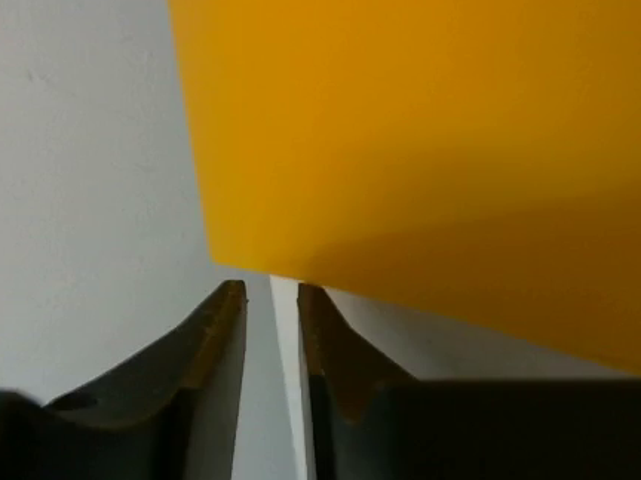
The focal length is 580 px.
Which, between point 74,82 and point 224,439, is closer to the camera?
point 224,439

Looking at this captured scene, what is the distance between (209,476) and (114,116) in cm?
22.0

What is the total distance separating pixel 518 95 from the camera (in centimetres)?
9.4

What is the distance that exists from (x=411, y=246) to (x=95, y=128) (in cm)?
20.2

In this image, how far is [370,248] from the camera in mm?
135

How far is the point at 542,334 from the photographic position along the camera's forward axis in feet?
0.331

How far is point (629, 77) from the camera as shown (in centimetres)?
7.8

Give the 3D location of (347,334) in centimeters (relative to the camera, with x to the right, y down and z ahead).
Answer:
(0.5, 1.7, 10.4)

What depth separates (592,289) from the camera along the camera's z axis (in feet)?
0.295

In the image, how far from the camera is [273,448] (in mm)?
332

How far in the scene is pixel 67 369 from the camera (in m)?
0.285

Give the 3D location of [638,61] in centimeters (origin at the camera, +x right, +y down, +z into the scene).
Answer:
(4.2, -2.3, 7.7)

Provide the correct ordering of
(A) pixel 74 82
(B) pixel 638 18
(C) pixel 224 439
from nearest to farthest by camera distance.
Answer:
1. (B) pixel 638 18
2. (C) pixel 224 439
3. (A) pixel 74 82

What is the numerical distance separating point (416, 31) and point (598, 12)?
0.123 ft

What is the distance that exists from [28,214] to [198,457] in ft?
0.735

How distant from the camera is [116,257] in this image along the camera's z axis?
28.5cm

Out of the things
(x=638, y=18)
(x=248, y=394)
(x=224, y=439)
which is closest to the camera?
(x=638, y=18)

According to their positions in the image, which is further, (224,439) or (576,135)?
(224,439)

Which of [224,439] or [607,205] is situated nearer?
[607,205]

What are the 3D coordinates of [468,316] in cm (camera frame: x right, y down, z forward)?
(2.9, 1.5, 11.5)

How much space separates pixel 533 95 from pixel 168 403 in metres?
0.070

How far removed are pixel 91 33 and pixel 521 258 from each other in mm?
237

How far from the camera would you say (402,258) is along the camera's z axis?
0.127 m
